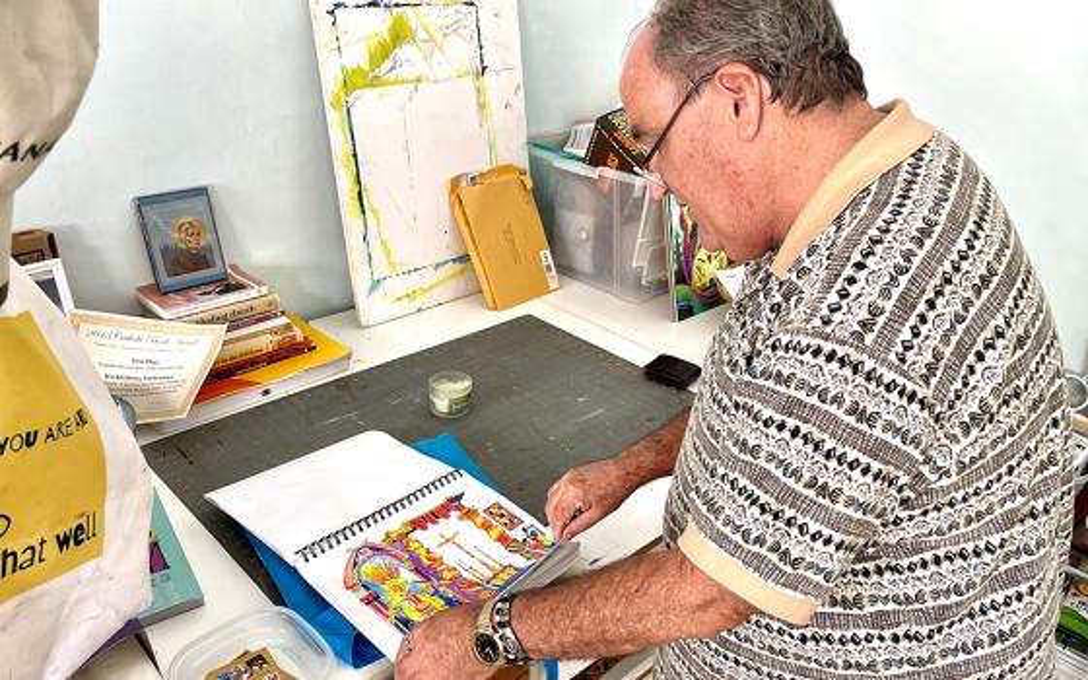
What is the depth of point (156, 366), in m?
1.157
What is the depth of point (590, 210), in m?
1.621
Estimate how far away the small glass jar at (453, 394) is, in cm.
123.3
